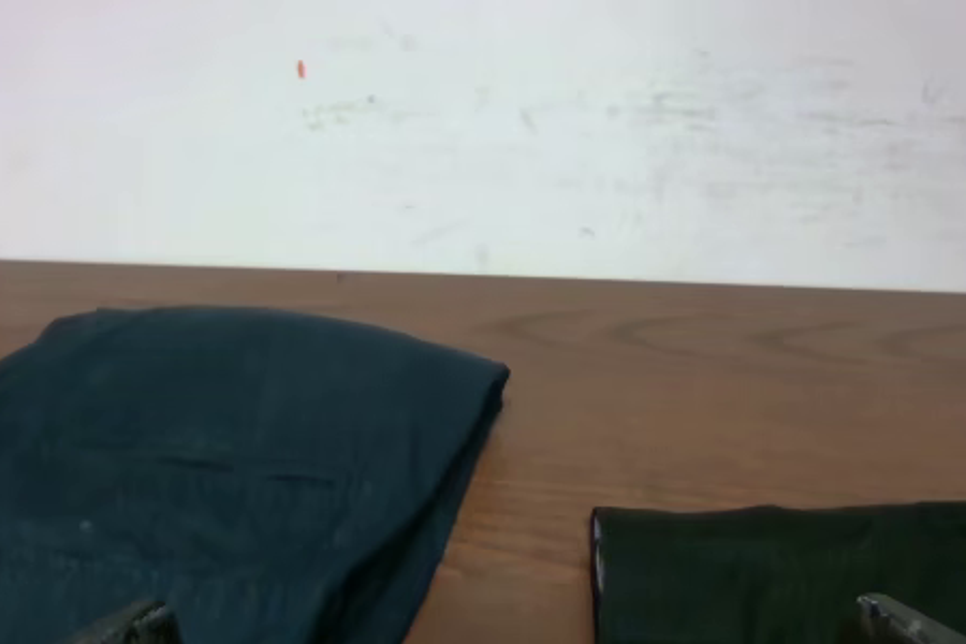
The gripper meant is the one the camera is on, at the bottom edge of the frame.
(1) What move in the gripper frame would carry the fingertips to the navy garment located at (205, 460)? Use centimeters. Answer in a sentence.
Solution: You'd move 14.1 cm left, 9.6 cm down and 19.8 cm forward.
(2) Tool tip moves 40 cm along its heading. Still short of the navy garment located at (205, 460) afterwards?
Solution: No
